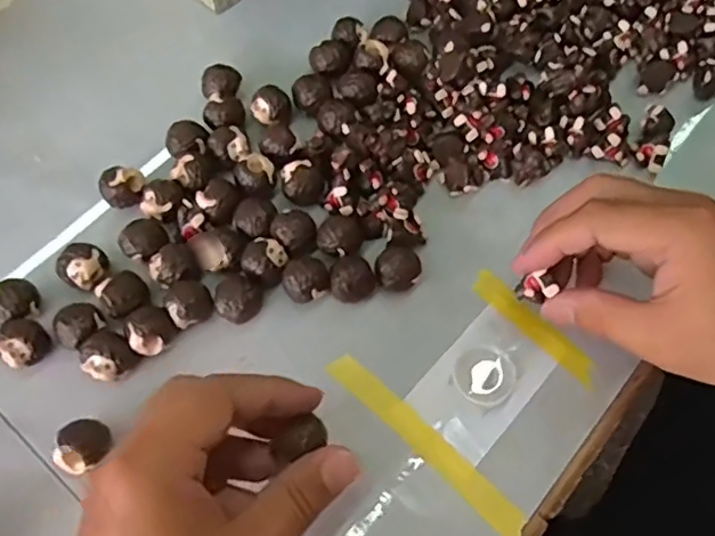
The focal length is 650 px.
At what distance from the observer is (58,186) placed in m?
0.415

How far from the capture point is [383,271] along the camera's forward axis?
13.93 inches

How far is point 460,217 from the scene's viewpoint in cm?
38.6

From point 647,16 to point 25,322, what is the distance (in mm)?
426

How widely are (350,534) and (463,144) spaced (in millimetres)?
228

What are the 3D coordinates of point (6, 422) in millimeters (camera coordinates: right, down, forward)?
(-180, 80, 346)

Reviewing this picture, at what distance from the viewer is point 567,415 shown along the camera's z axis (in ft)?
1.094

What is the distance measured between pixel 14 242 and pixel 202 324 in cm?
13.4

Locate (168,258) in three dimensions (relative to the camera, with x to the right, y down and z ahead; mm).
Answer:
(-102, -5, 358)

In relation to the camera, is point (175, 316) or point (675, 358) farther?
point (175, 316)

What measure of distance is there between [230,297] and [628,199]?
20.7 centimetres

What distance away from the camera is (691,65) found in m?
0.413

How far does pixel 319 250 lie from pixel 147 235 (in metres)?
0.095

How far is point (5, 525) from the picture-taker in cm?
32.2

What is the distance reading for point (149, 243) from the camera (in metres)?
0.367

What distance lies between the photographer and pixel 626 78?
42.5 centimetres

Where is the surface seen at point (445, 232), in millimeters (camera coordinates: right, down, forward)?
(52, -21, 380)

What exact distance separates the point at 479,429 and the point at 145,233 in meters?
0.210

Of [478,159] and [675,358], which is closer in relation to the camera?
[675,358]

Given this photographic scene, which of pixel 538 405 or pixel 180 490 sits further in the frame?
pixel 538 405

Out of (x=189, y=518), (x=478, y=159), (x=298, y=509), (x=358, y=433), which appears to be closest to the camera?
(x=189, y=518)

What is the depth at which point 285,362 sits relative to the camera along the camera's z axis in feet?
1.158

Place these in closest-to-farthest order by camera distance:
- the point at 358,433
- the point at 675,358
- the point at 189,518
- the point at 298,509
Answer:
the point at 189,518, the point at 298,509, the point at 675,358, the point at 358,433
